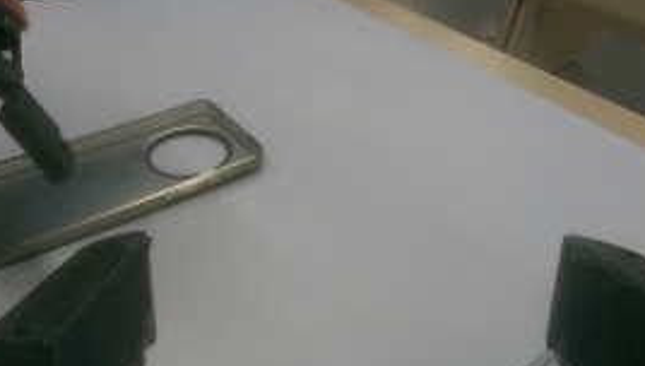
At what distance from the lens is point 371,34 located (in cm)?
51.7

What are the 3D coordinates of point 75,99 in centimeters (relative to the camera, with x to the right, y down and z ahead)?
(-17.8, -6.0, 37.5)

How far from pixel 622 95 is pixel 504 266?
197.3 centimetres

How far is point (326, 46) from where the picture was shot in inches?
19.09

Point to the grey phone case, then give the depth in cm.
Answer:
[109,176], 30.9 cm

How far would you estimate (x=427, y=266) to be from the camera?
278mm

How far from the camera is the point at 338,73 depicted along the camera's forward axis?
447mm

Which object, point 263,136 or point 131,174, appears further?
point 263,136

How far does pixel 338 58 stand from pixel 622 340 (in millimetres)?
413

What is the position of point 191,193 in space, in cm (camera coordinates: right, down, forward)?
(-7.7, 0.7, 30.6)

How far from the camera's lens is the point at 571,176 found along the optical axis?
1.173 ft

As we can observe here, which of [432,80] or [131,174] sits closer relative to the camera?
[131,174]

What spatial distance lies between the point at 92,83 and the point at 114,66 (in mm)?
30

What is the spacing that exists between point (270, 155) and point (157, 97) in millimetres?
109

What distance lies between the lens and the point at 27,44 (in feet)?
1.425

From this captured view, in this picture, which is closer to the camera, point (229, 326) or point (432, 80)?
point (229, 326)

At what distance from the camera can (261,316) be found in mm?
240

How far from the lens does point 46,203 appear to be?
11.22 inches
